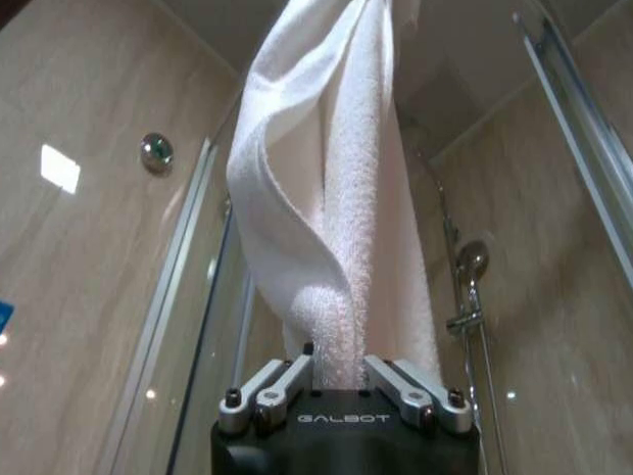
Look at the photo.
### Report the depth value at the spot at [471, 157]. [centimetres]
Approximately 130.0 centimetres.

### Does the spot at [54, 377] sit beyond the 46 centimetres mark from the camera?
Yes.

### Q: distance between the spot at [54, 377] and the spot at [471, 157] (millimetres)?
My estimate is 1381 millimetres.

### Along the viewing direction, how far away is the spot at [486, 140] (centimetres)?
That's 127.3 centimetres.

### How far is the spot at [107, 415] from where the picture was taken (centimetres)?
71.8 centimetres from the camera.

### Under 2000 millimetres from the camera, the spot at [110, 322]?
Yes.

